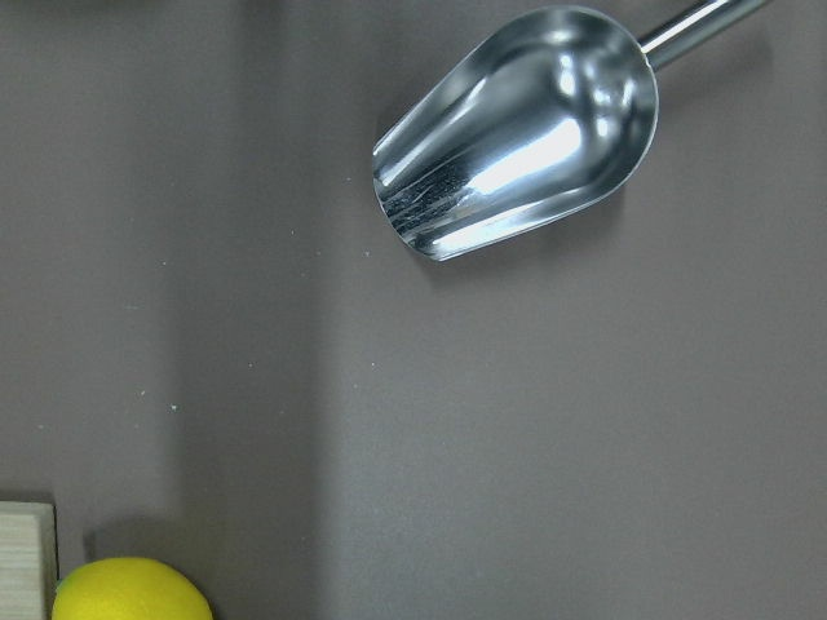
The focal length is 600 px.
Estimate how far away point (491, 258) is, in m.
0.34
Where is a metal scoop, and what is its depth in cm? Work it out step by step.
Location: (517, 134)
Opposite edges: (497, 31), (633, 171)
Span in the image = sqrt((633 - 497)**2 + (171 - 31)**2) = 195 px
Actual span ~ 9.8 cm
Depth = focal length * actual span / span in the image = 600 * 9.8 / 195 = 30.2 cm
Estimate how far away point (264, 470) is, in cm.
35.1
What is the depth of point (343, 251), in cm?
34.0
